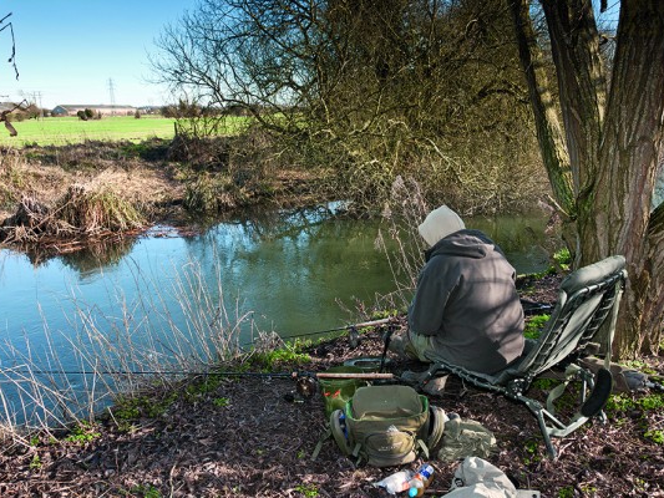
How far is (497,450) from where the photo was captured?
10.1ft

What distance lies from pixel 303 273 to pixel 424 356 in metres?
6.25

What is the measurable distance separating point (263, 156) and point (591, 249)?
1057cm

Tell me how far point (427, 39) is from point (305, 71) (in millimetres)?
2566

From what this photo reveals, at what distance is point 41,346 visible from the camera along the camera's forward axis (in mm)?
6531

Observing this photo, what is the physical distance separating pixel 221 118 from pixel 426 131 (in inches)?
188

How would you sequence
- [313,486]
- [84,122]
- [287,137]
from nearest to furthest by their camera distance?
[313,486]
[287,137]
[84,122]

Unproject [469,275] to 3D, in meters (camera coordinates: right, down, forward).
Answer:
(0.79, 0.16, 3.26)

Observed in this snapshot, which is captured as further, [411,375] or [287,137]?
[287,137]

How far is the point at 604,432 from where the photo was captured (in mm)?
3183

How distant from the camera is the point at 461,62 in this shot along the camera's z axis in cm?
1134

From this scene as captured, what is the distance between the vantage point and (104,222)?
1310cm

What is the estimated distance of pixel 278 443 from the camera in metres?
3.30

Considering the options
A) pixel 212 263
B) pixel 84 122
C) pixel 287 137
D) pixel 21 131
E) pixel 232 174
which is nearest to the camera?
pixel 212 263

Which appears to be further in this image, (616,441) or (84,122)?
(84,122)

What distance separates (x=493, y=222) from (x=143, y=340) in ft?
30.3

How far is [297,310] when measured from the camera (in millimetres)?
7798

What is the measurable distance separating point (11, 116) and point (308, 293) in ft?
22.0

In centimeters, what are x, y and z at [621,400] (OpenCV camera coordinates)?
(175, 92, 343)

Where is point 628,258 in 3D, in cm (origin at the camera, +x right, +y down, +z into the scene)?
(195, 6, 373)

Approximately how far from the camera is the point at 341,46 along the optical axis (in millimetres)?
11237

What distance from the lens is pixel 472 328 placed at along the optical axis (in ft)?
10.8

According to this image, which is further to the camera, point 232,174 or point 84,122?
point 84,122
